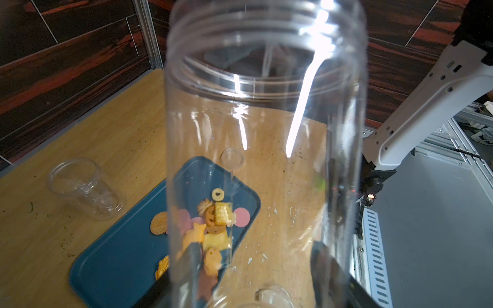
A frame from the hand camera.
Operator: What is the blue tray at <112, 272>'s position relative to the fingertips, in the tool frame, in metres? Positive means left and down and forward.
Robot: (0.245, 0.216, 0.120)
